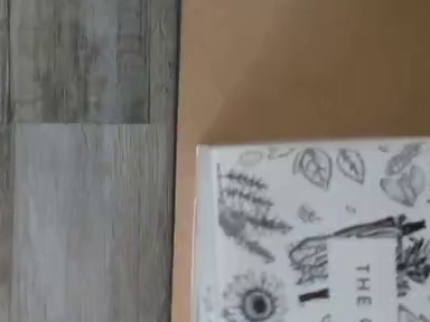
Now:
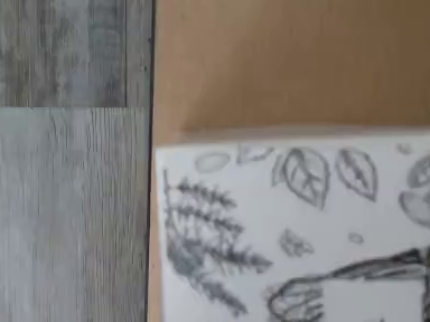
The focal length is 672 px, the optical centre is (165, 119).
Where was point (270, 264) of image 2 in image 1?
[291, 228]
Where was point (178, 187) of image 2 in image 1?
[227, 175]
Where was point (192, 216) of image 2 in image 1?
[236, 195]
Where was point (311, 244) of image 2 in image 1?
[320, 213]
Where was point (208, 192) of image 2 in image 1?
[248, 179]
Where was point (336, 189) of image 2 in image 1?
[337, 176]
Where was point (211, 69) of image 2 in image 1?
[227, 91]
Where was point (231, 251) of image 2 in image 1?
[264, 219]
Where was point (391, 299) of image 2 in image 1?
[374, 251]
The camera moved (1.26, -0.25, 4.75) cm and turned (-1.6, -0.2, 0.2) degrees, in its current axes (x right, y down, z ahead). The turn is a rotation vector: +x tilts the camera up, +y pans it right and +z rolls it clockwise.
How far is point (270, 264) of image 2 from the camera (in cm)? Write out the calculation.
Same point in image 1: (291, 228)
Lens distortion: small
Without the rotation = (291, 228) rotated by (1.6, 0.2, -0.2) degrees = (293, 208)
Parallax in y = 208 - 264 = -56 px
Pixels from centre = 208 - 119 = 89 px
Depth = (focal length * move down - pixels from centre * move ahead) / parallax = (672 * (-0.25) - 89 * 4.75) / (-56) = (-168 - 422.75) / (-56) = -590.75 / (-56) = 10.5 cm
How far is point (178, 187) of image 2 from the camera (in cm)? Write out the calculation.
Same point in image 1: (227, 175)
Lens distortion: small
Without the rotation = (227, 175) rotated by (1.6, 0.2, -0.2) degrees = (229, 156)
Parallax in x = 229 - 178 = 51 px
Pixels from centre = 229 - 165 = 64 px
Depth = (focal length * move right - pixels from centre * move ahead) / parallax = (672 * 1.26 - 64 * 4.75) / 51 = (846.72 - 304) / 51 = 542.72 / 51 = 10.6 cm
